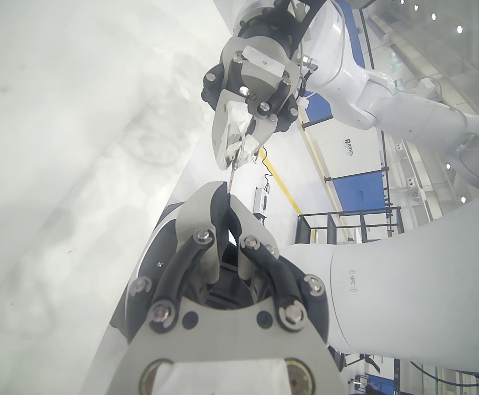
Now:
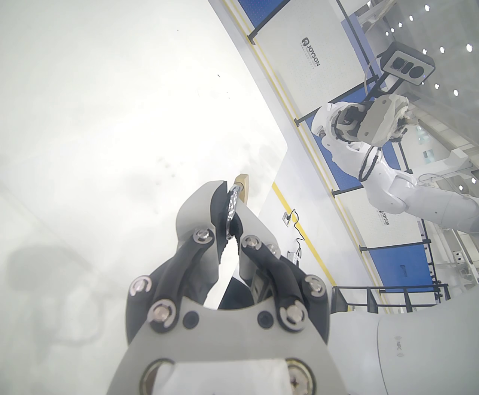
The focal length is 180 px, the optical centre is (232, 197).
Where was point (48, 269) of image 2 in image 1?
out of view
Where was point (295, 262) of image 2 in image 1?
[263, 197]
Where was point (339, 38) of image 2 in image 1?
out of view
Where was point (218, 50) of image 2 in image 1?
out of view
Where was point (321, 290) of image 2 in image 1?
on the gripper
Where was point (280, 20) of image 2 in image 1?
out of view
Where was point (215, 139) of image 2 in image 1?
[101, 28]
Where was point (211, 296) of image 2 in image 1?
[119, 260]
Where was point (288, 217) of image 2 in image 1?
[256, 154]
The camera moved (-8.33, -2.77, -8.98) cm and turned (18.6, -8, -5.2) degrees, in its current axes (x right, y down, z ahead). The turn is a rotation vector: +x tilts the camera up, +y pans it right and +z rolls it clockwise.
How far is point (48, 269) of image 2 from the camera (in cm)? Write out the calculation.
In image 1: out of view, so can't triangulate
Depth ~ 15.5 cm
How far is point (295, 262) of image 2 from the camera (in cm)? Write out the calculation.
In image 1: (263, 197)
Lens distortion: small
With the camera's turn undone = (263, 197) rotated by (-18.6, 8, 5.2) degrees = (290, 263)
Disparity in x = 290 - 295 = -5 px, too small to triangulate
Depth ~ 160.6 cm
